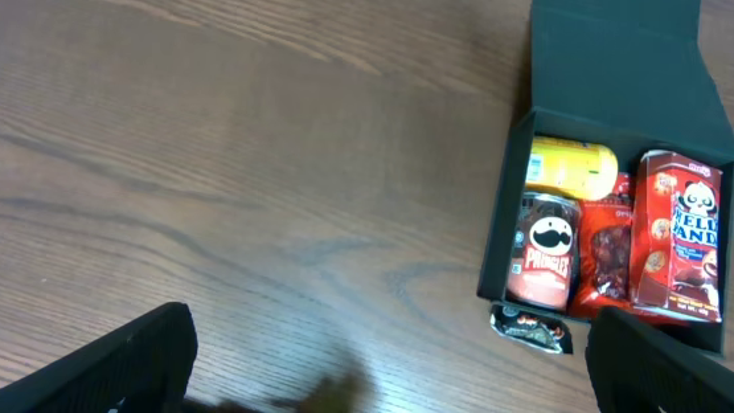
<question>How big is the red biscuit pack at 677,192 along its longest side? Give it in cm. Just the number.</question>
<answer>14.5</answer>
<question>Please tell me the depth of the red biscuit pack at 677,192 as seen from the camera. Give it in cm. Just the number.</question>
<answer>38.4</answer>
